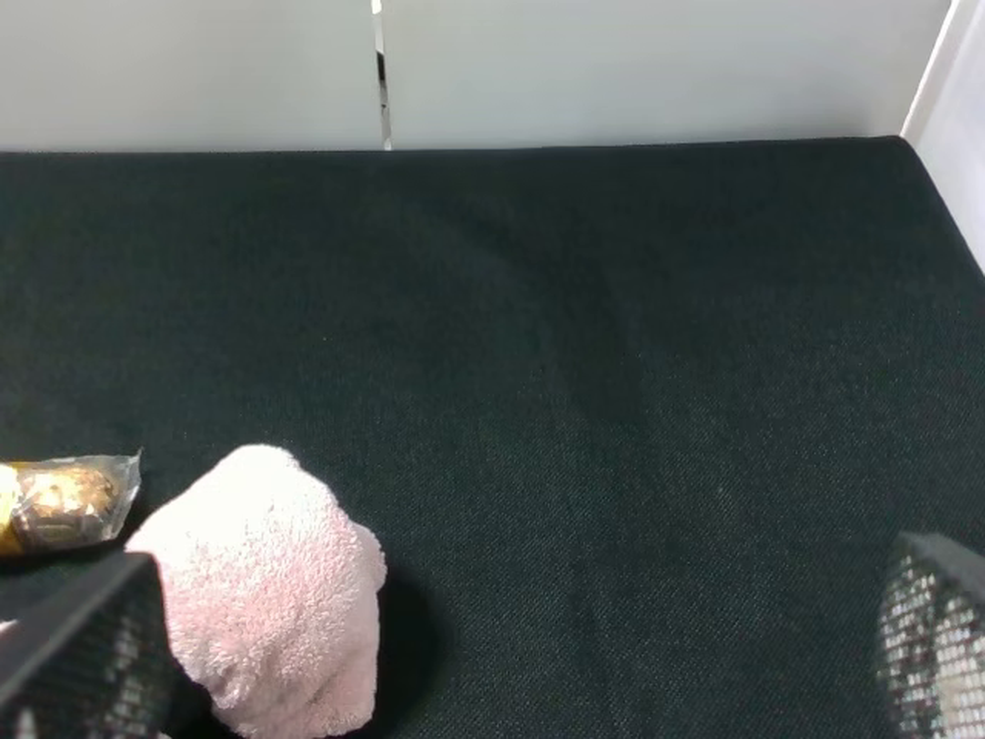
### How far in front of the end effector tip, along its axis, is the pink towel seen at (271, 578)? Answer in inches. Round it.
about 8 in

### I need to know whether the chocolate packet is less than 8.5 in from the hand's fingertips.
no

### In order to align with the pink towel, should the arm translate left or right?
left

